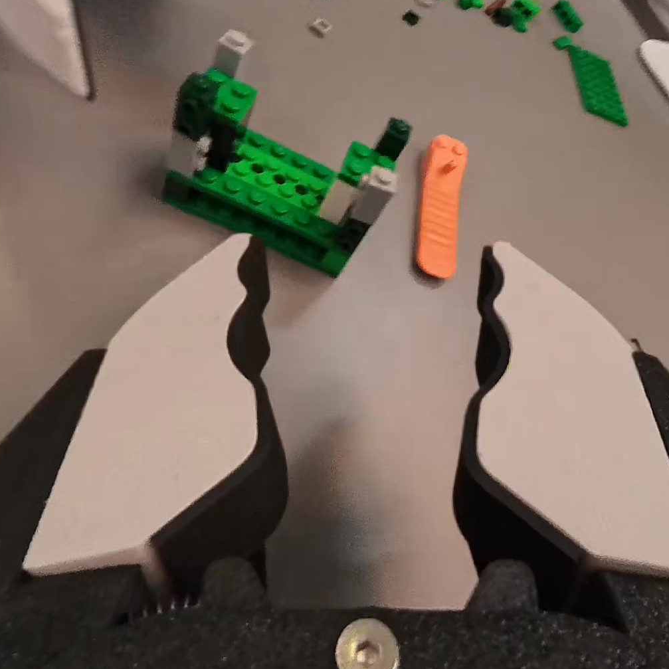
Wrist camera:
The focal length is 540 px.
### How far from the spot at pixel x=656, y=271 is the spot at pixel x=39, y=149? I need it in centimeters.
27.4 cm

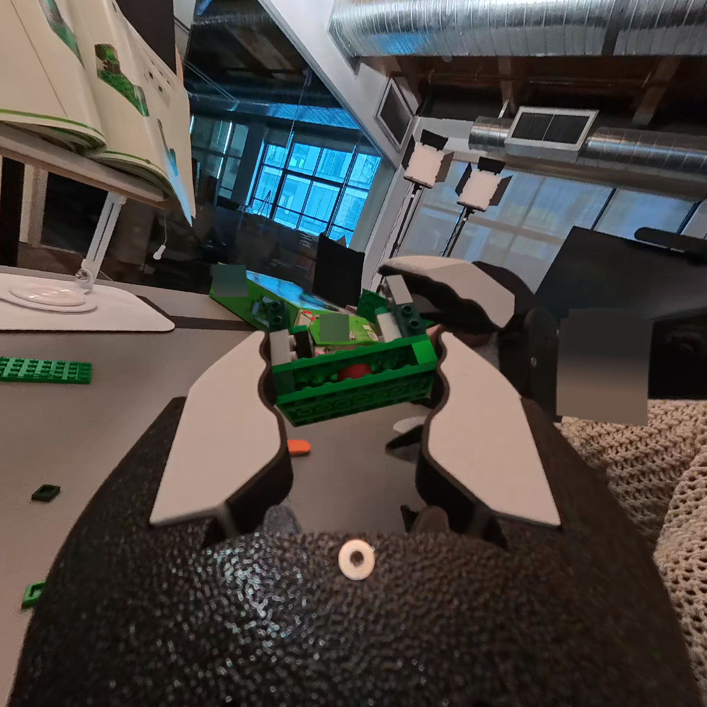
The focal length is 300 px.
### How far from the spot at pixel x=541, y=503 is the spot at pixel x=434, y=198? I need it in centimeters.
501.6 cm

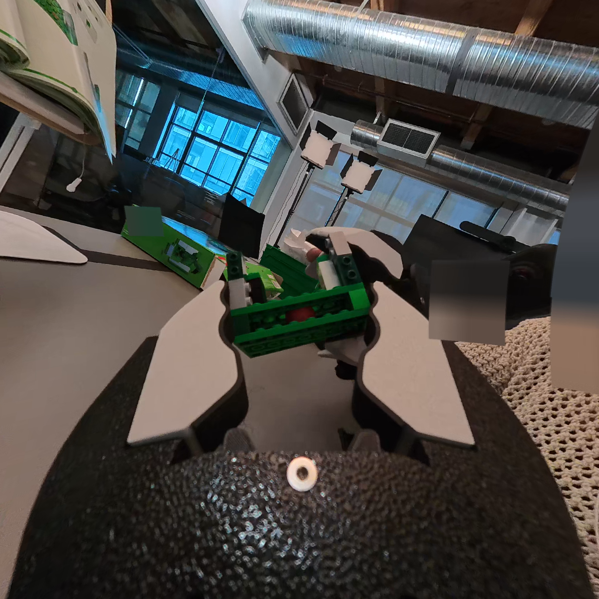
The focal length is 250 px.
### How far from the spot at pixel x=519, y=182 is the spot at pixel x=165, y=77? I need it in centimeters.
577.1 cm

